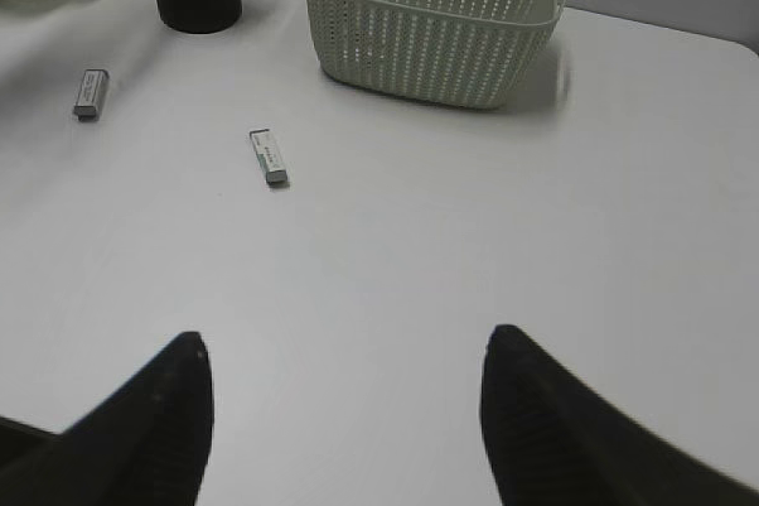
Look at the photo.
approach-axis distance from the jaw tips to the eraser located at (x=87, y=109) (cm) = 39
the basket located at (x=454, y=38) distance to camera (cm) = 47
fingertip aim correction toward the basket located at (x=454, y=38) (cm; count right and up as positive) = [9, 2]
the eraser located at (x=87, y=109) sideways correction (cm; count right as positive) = -20
